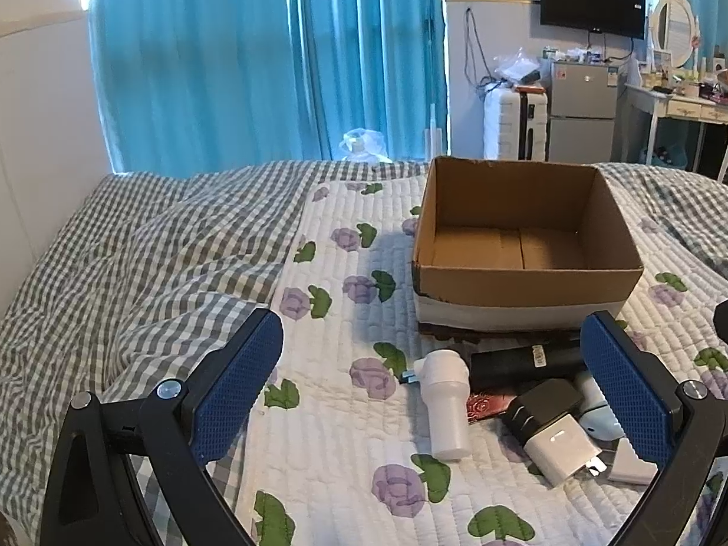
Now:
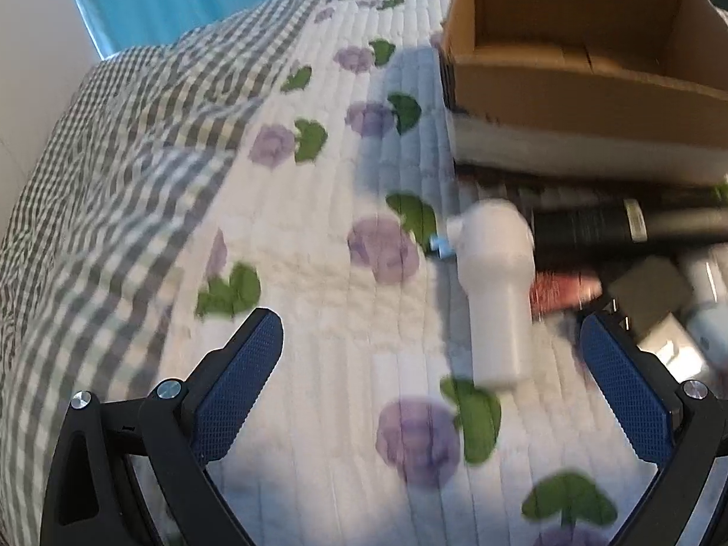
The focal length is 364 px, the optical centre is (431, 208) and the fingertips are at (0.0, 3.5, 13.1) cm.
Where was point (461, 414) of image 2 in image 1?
[425, 474]
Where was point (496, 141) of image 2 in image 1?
[447, 312]
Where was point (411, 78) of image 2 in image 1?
[388, 260]
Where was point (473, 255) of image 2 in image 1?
[430, 382]
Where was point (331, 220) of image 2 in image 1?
[339, 358]
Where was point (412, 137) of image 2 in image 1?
[389, 305]
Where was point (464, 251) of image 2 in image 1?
[424, 380]
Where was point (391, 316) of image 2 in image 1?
[379, 419]
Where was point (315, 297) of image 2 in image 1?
[332, 404]
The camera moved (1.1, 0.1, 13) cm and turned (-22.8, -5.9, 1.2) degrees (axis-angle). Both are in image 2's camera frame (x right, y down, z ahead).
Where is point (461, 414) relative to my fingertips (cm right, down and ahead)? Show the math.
Match in image 1: (425, 474)
Lens distortion: too large to triangulate
Estimated depth ≈ 15.8 cm
Right of the camera ≈ 1.5 cm
Down from the camera ≈ 10.1 cm
From the fingertips = (right, down, depth) − fingertips = (1.5, 10.1, 15.8) − (0.0, 3.5, 13.1) = (1.5, 6.6, 2.7) cm
Between the fingers? no
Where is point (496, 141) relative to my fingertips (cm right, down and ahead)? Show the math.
Match in image 1: (447, 312)
Lens distortion: too large to triangulate
Estimated depth ≈ 20.4 cm
Right of the camera = (x − centre x) × depth / focal length = (496 − 431) × 20.4 / 364 = 3.6 cm
Down from the camera = (y − centre y) × depth / focal length = (141 − 208) × 20.4 / 364 = -3.8 cm
From the fingertips = (right, down, depth) − fingertips = (3.6, -3.8, 20.4) − (0.0, 3.5, 13.1) = (3.6, -7.3, 7.3) cm
Between the fingers? no
